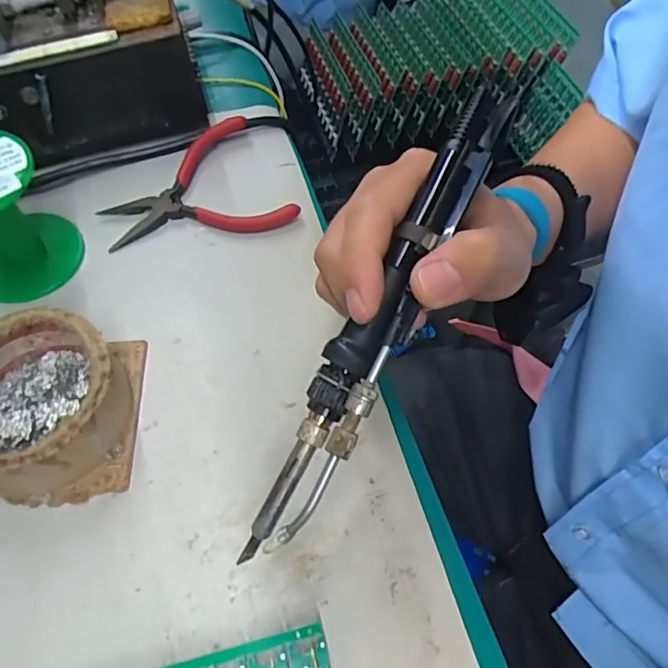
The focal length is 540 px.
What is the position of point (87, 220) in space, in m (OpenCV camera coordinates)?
(-0.164, -0.076, 0.358)

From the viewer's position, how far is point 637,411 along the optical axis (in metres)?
0.324

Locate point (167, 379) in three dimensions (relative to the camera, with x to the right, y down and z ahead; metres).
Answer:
(-0.093, 0.026, 0.300)

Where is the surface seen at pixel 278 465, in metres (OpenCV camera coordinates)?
(-0.028, 0.068, 0.276)

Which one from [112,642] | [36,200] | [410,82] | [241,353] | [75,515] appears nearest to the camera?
[112,642]

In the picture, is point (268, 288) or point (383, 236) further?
point (268, 288)

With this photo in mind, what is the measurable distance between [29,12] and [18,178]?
0.154 m

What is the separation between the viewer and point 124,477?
0.273 meters

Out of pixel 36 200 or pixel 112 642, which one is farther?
pixel 36 200

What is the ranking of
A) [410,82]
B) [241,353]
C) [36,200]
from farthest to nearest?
1. [410,82]
2. [36,200]
3. [241,353]

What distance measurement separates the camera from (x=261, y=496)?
26.8 centimetres

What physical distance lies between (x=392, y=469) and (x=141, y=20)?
0.311 m

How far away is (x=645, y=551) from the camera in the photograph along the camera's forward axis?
340 mm

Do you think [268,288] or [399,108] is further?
[399,108]

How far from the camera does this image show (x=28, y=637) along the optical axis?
0.235 metres

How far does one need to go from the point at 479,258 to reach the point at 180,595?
19.9cm

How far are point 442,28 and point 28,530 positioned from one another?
2.483 ft

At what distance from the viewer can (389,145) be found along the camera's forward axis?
0.760 m

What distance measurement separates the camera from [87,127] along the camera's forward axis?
366 mm

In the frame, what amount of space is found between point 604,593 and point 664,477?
120 mm

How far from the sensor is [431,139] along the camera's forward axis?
2.529ft

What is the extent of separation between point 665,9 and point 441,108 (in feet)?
1.352

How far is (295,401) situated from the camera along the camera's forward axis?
29.3 cm
